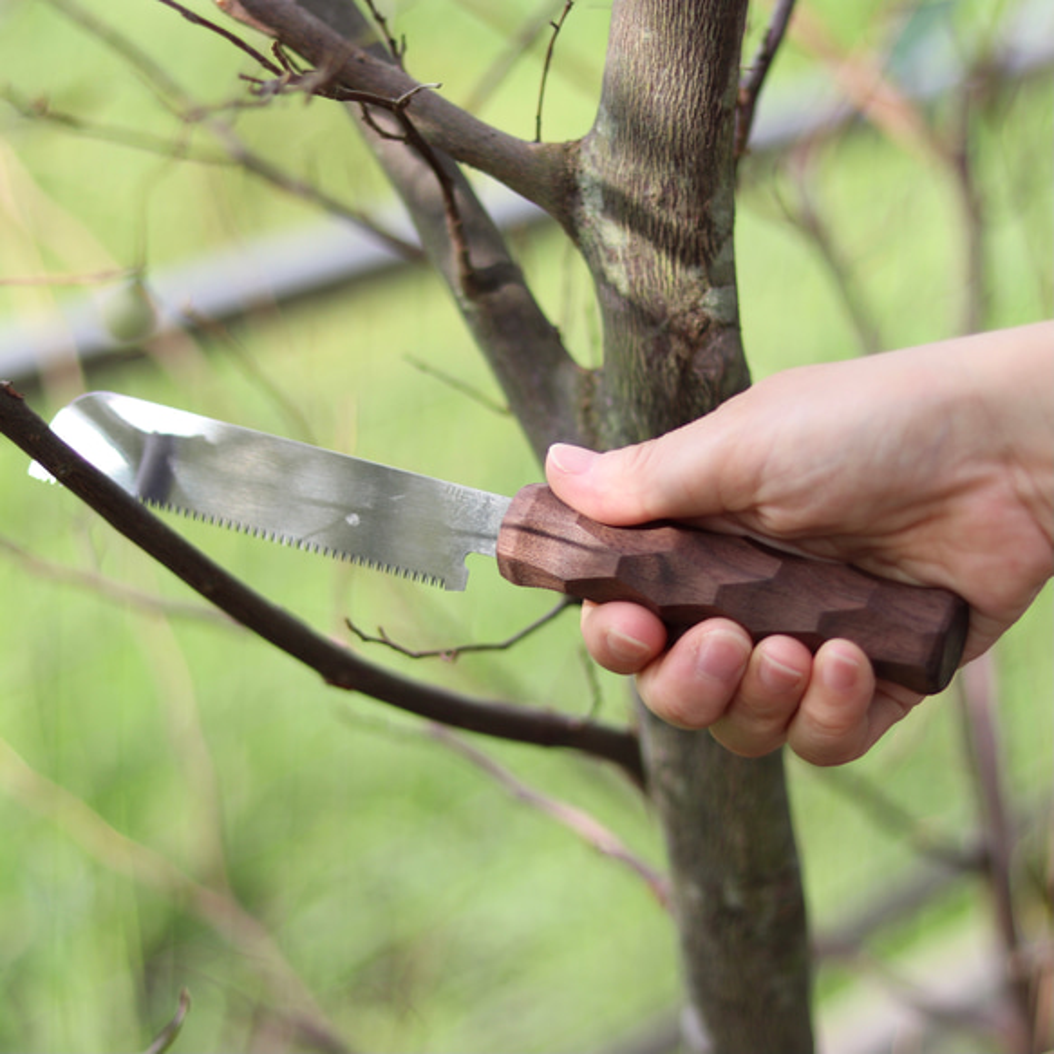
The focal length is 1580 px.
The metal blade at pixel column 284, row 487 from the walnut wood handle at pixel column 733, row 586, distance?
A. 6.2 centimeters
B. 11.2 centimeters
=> B
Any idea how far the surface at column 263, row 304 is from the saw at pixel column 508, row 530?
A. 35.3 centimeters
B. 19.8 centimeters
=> B
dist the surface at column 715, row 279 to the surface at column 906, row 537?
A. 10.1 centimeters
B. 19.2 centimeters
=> A
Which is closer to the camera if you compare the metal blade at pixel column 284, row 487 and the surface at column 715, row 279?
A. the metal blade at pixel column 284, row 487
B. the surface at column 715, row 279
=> B
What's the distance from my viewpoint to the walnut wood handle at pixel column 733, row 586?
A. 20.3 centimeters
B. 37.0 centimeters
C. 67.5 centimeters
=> B
